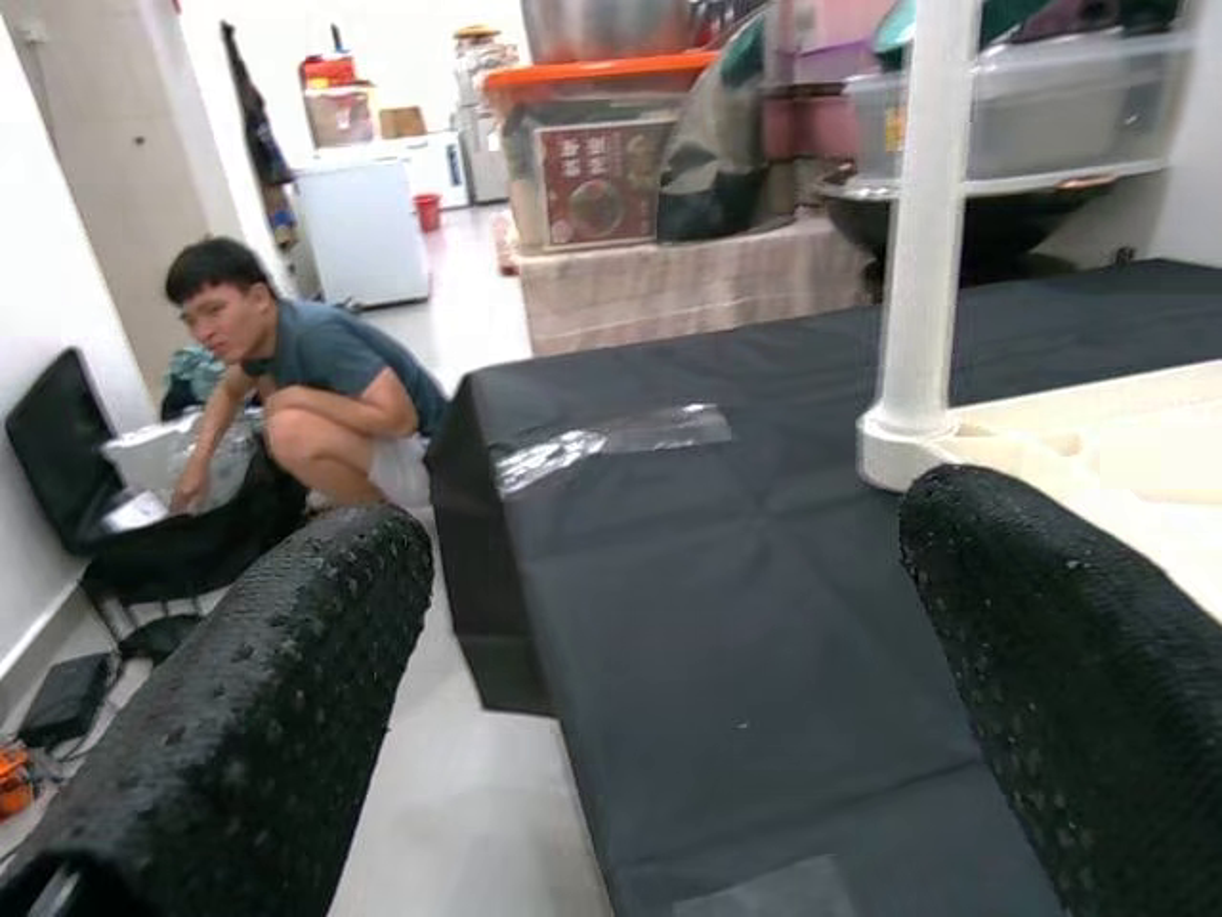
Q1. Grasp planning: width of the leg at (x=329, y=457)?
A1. About 0.4 feet

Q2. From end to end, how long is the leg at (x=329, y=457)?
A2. About 0.7 feet

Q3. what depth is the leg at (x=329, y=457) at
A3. About 4.8 feet

